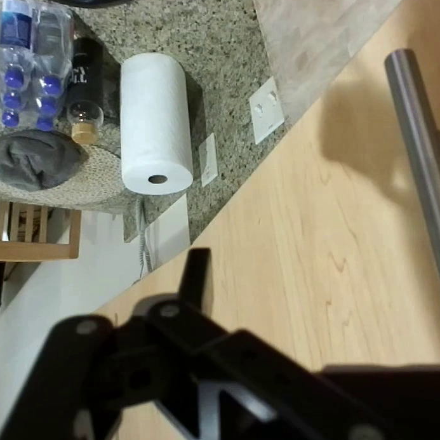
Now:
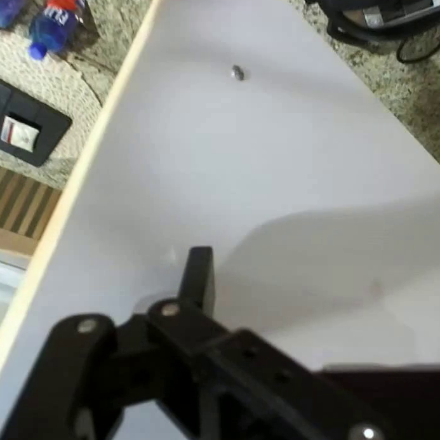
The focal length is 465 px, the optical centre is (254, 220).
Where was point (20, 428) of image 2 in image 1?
on the gripper
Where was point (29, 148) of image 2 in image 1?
out of view
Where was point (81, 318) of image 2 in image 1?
on the gripper
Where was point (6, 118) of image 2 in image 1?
out of view
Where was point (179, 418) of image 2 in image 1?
on the gripper
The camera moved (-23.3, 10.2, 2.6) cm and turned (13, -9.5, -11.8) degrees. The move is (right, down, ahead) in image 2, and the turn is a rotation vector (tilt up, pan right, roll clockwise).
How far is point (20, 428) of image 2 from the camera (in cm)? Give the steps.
Same point in image 1: it moves with the camera, so can't triangulate
Estimated depth ≈ 7.9 cm
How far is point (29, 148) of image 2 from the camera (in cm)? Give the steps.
Same point in image 1: out of view, so can't triangulate
Estimated depth ≈ 115.7 cm
